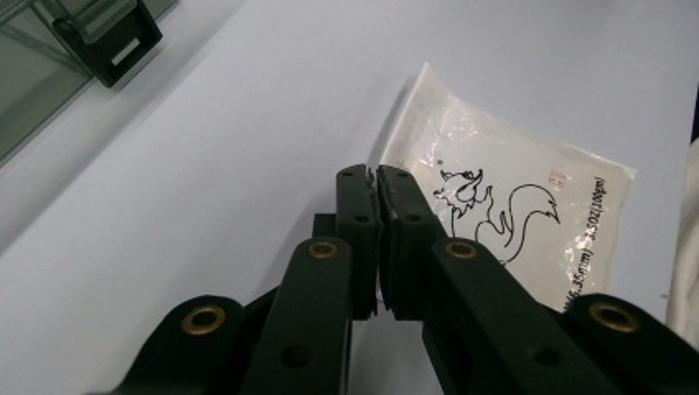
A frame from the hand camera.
**Question:** Estimate depth: the surface at column 139, row 173. Use inches.
**Answer:** It's roughly 4.4 inches from the lens.

**Question:** Check: the surface at column 492, row 150 nearer than 2 inches to camera? Answer yes or no.
**Answer:** No.

**Question:** The surface at column 383, row 139 — depth in inches?
**Answer:** Maybe 5.0 inches.

**Question:** depth from camera for the small squirrel-printed plastic bag near column 513, row 219
Use inches.
**Answer:** Close to 4.6 inches.

**Question:** Could you estimate how far the surface at column 234, row 163 is from the camera in inches?
**Answer:** 4.6 inches from the camera.

**Question:** Could you estimate how far the surface at column 320, row 153 is from the camera in inches?
**Answer:** Maybe 4.8 inches.

**Question:** The surface at column 497, row 106 and the surface at column 91, row 139: which one is nearer to the camera?
**Answer:** The surface at column 91, row 139, it seems.

